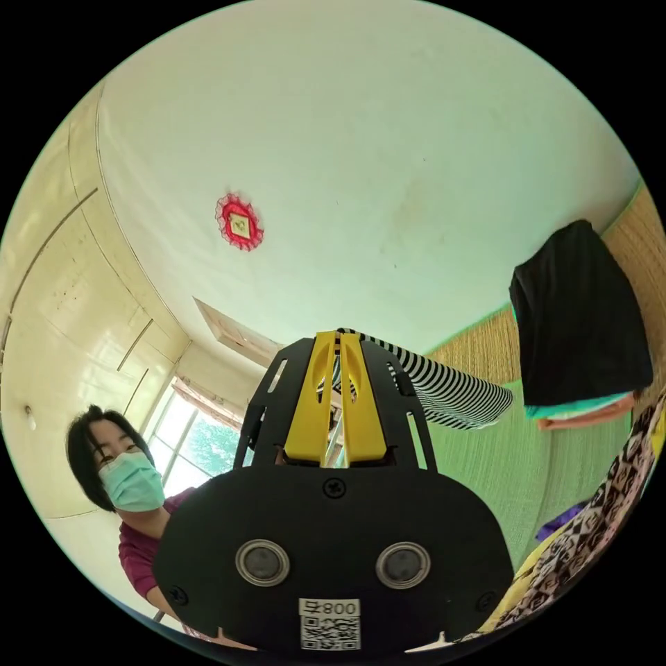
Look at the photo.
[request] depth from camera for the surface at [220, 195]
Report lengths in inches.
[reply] 23.5 in.
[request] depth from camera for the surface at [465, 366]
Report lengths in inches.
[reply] 27.4 in.
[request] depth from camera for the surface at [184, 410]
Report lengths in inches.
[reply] 126.6 in.
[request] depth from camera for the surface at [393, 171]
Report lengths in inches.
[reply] 15.0 in.
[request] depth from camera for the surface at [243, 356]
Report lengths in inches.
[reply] 105.9 in.
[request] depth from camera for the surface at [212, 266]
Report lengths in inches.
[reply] 41.3 in.
